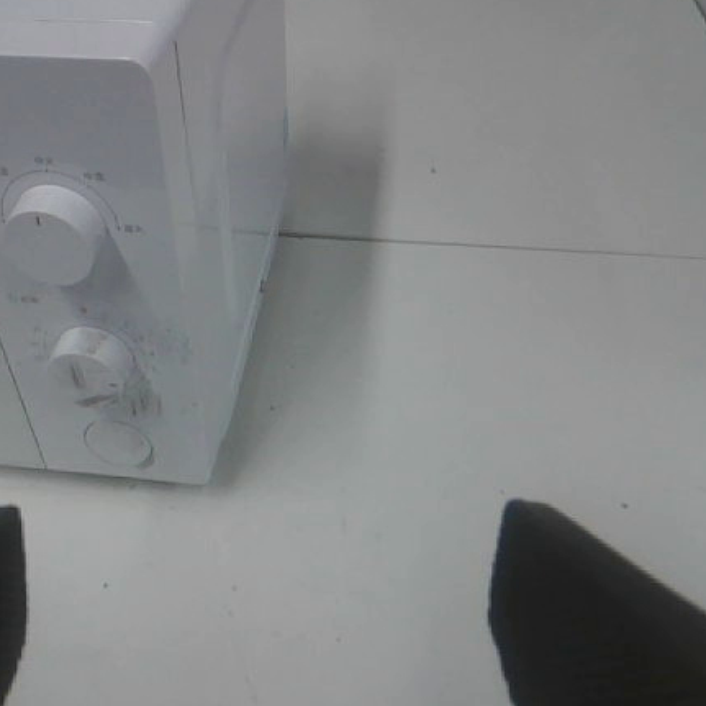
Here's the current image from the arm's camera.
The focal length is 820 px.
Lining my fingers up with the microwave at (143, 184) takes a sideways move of 4cm left.
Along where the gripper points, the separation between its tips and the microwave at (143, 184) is 21cm.
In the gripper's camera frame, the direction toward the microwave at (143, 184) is up.
